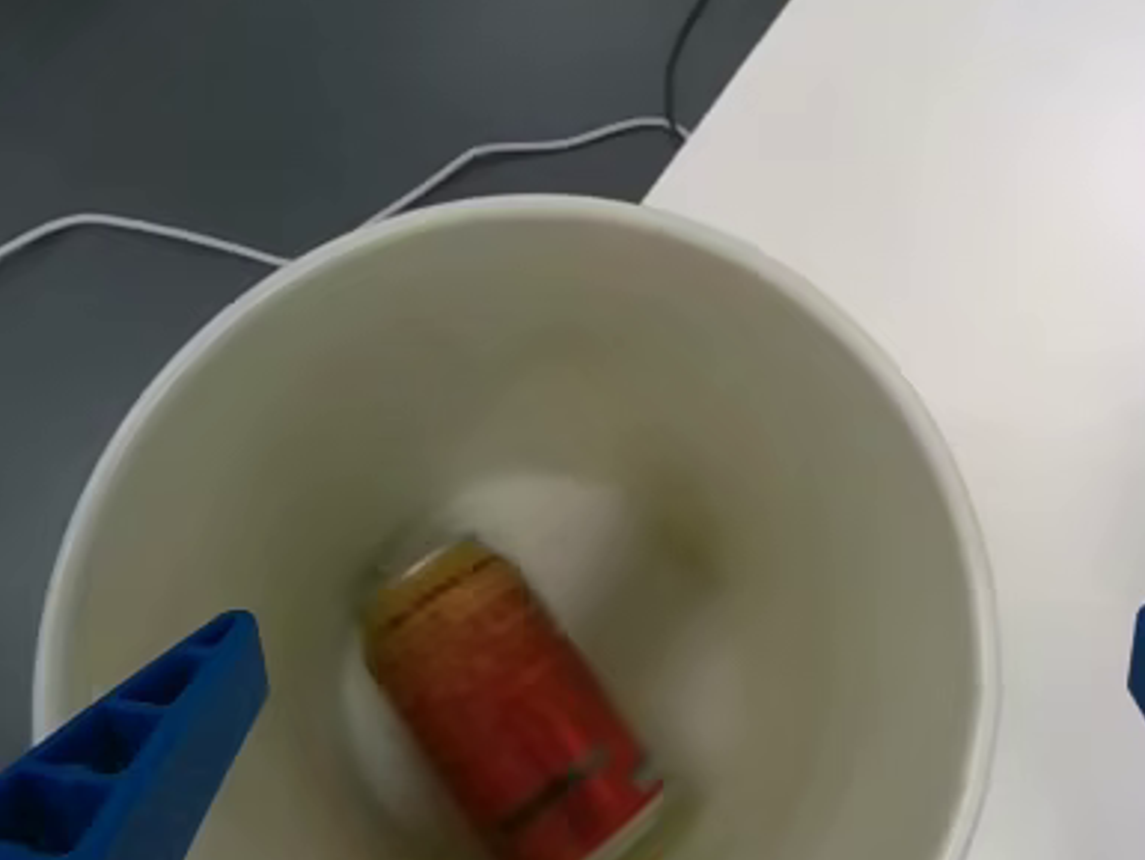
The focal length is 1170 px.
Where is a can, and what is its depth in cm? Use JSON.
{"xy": [515, 721], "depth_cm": 35.3}
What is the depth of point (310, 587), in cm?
36.7
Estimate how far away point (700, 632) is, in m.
0.44
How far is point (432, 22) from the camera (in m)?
1.44
